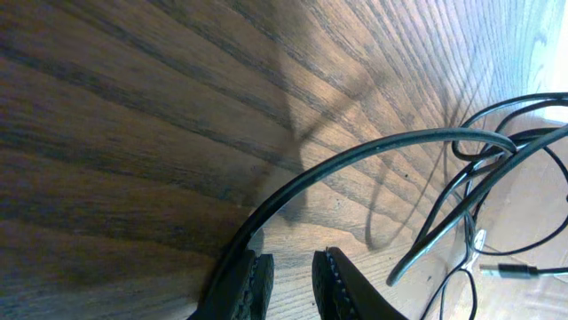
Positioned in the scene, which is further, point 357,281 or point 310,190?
point 310,190

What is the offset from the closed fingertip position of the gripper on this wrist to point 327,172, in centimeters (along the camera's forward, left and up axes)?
(0.4, -1.5, 3.0)

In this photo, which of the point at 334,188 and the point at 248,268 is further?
the point at 334,188

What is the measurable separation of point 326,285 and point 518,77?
39.2 cm

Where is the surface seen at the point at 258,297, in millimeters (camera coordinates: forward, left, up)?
(79, 8, -38)

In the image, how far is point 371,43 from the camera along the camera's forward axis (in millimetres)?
103

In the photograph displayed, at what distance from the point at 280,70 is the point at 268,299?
6.9cm

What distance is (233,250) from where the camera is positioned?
86 mm

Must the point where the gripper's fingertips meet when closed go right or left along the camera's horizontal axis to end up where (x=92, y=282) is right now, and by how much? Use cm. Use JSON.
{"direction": "left", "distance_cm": 4.0}

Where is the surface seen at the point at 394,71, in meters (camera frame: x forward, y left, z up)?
(0.122, -0.046, 0.038)

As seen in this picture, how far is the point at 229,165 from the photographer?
0.076m

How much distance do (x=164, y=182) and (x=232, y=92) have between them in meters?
0.026

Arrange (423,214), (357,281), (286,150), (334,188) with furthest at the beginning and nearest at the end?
(423,214)
(334,188)
(286,150)
(357,281)

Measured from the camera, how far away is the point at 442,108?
0.594ft

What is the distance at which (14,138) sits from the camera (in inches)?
1.74

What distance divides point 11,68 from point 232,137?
42mm

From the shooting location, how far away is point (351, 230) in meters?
0.145

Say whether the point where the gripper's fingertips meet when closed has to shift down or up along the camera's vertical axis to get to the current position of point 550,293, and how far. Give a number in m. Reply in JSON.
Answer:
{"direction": "down", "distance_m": 0.319}

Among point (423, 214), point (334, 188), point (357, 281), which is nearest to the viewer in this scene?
point (357, 281)

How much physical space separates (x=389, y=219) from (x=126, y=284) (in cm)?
14.9

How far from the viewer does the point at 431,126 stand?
17.7 cm

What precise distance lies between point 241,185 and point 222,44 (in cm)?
3.7

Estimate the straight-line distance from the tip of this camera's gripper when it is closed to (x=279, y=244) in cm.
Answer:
1.0

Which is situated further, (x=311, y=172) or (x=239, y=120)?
(x=311, y=172)

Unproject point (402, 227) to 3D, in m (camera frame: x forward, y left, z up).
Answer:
(0.199, -0.080, -0.046)

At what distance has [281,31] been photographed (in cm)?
7.4

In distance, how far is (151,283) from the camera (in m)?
0.071
